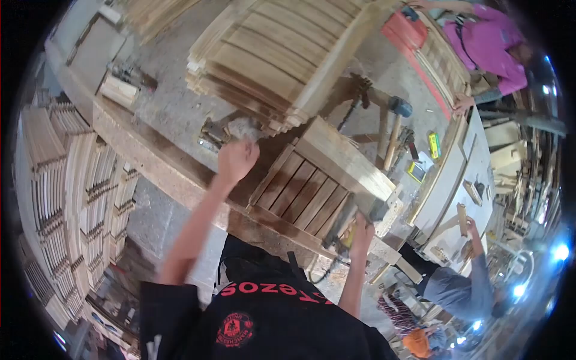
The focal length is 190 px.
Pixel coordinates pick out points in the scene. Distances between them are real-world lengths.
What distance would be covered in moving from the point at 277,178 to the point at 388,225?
540mm

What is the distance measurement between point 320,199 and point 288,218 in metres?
0.131

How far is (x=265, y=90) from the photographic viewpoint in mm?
352

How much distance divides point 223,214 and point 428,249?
1.100m

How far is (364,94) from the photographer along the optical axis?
542 mm

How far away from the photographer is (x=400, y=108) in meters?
0.596

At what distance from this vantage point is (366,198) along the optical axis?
462 millimetres

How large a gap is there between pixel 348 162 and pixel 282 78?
0.381m

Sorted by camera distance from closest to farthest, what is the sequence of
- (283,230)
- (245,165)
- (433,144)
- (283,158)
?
1. (245,165)
2. (283,158)
3. (283,230)
4. (433,144)

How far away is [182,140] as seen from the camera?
1.726 feet

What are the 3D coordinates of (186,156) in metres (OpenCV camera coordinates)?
(-0.355, -0.082, 0.538)

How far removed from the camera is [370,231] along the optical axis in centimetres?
46.0

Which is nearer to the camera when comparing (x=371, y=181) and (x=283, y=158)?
(x=283, y=158)

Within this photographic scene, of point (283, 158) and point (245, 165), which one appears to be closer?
point (245, 165)

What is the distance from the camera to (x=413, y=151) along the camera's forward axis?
0.614m

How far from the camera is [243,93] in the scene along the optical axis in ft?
1.325

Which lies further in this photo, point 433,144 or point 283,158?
point 433,144

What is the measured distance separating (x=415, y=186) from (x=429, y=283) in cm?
77.2

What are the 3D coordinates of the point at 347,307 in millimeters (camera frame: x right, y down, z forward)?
(140, 322, 377)

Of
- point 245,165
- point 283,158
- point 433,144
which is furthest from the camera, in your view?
point 433,144

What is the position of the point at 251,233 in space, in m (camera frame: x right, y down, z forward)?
(-0.139, 0.174, 0.591)

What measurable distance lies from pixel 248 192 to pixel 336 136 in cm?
34.8

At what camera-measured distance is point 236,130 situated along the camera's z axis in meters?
0.553
